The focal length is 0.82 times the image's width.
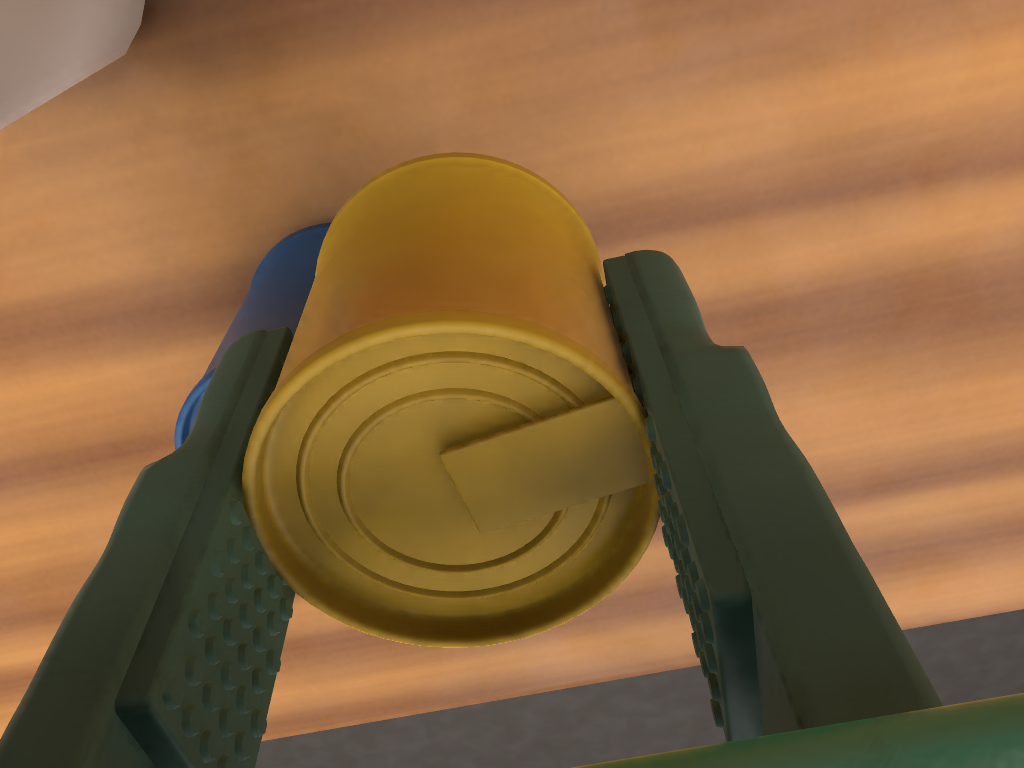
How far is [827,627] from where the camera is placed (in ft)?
0.214

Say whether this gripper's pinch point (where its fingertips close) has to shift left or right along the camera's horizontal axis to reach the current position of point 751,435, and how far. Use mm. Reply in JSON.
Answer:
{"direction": "right", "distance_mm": 33}

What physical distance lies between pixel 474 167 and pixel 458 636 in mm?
73

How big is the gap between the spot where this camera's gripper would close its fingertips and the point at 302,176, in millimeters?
80

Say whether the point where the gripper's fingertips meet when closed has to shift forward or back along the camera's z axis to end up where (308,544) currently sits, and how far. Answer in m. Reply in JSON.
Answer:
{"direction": "back", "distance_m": 0.034}

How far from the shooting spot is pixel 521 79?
19.3 cm

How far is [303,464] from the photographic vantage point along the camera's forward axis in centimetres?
10.3

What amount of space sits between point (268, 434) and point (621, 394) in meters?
0.042

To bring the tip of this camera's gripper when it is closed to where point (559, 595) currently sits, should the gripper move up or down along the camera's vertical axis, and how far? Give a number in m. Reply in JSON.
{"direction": "down", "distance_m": 0.040}

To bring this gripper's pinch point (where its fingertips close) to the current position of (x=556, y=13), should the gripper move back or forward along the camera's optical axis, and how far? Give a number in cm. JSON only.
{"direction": "forward", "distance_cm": 4.0}

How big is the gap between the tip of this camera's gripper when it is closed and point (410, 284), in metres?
0.045

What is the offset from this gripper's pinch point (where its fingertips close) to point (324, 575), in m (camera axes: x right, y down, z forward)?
(-0.017, 0.037, -0.031)

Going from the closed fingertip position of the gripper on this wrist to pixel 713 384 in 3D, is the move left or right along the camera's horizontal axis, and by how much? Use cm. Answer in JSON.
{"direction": "right", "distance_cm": 3.1}

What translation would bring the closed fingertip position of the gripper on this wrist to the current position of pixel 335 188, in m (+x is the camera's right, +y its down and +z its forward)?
(-0.034, -0.037, 0.059)

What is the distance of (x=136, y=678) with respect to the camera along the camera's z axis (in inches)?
3.04

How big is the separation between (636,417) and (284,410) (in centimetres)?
4.1

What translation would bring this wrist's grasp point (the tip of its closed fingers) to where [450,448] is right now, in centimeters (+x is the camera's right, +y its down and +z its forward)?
(0.1, 1.8, -4.4)

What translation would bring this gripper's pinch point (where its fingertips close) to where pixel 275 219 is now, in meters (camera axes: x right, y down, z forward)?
(-0.049, -0.030, 0.062)

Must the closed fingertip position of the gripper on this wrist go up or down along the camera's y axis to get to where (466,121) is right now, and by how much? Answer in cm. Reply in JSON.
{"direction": "up", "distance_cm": 5.1}

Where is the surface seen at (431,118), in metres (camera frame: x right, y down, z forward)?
(-0.019, -0.062, 0.196)
